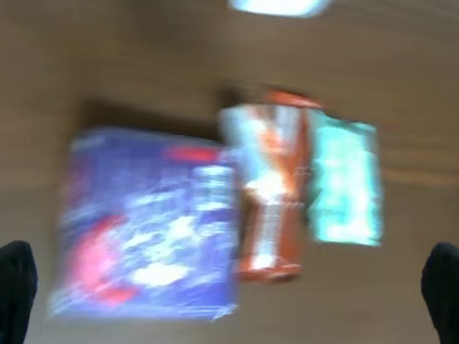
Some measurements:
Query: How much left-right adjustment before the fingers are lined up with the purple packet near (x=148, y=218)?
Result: left by 0.055 meters
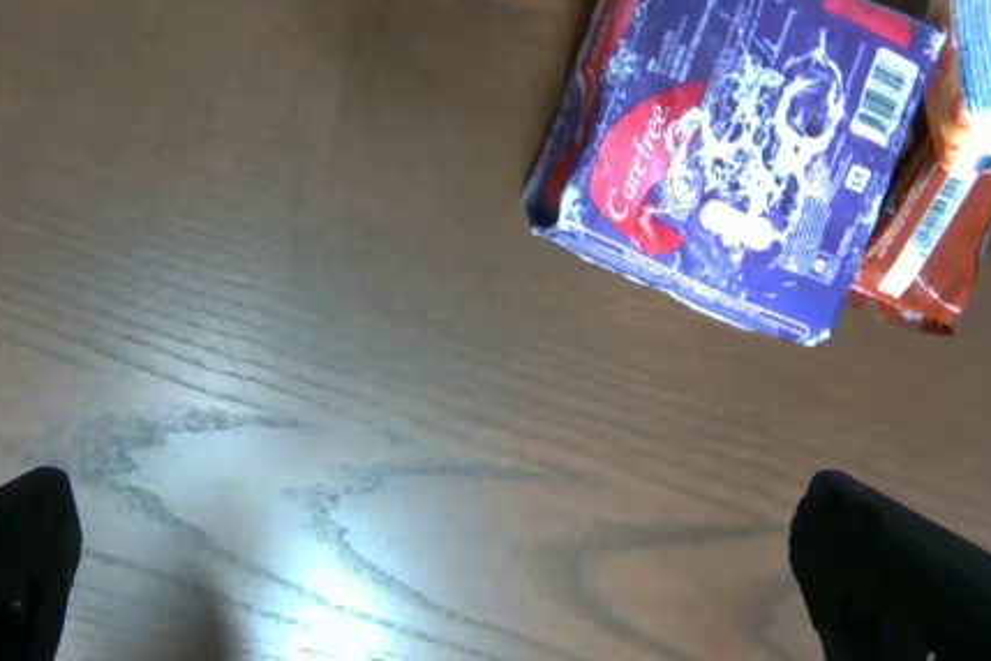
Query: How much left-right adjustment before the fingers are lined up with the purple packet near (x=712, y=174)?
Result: right by 0.096 meters
